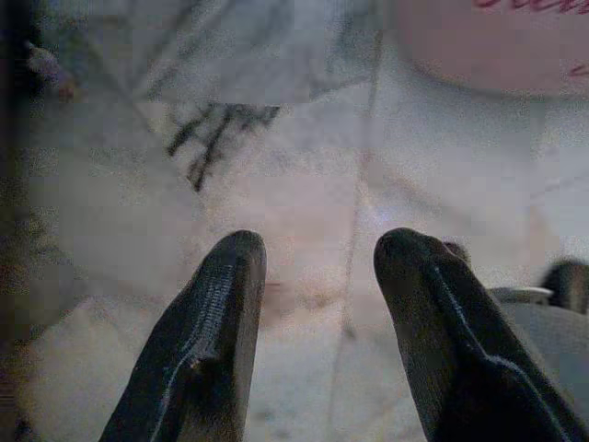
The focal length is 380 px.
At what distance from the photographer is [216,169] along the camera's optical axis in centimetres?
64.4

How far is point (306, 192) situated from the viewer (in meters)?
0.633

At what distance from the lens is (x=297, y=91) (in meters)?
0.626

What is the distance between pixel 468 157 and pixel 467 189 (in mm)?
52

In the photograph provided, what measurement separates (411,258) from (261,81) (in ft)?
1.982

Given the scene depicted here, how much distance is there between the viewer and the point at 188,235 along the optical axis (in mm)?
653

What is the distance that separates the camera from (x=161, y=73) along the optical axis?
2.125 ft

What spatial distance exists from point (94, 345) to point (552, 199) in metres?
0.838

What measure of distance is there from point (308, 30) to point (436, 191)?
0.338m

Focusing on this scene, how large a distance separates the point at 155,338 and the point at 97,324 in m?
0.746

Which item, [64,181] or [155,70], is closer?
[155,70]

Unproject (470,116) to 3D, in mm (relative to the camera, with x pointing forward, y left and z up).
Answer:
(597, -276, 165)

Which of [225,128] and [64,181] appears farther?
[64,181]

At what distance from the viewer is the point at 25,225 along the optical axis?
76.6 cm

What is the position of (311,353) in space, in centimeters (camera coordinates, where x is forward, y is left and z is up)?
(64.6, -2.4, -22.9)

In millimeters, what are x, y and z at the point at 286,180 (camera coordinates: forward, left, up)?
(634, 19, 67)

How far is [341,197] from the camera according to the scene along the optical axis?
62.8 centimetres

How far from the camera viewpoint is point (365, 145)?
0.620 m

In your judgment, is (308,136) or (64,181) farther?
(64,181)

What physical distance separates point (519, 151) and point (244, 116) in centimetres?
44.8

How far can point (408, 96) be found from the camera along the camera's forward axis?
609mm
